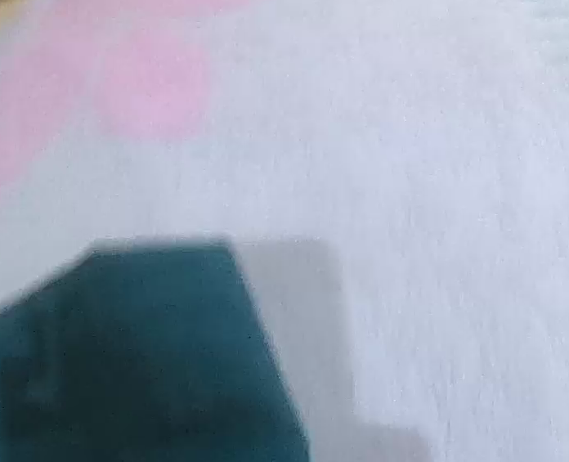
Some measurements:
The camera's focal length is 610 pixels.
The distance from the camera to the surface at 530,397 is 5.7 inches.
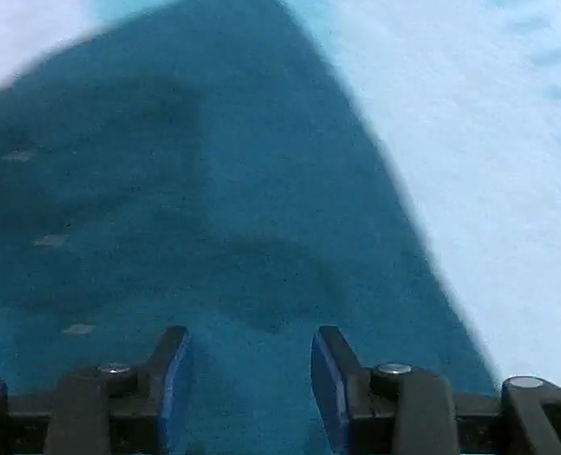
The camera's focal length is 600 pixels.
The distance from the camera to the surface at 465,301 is 7.7 inches.
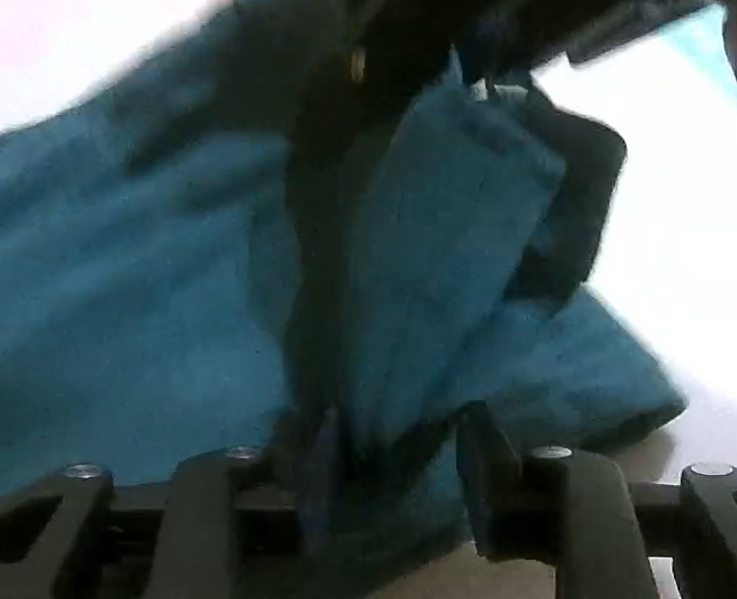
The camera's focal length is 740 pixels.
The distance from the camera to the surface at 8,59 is 13.3 inches.
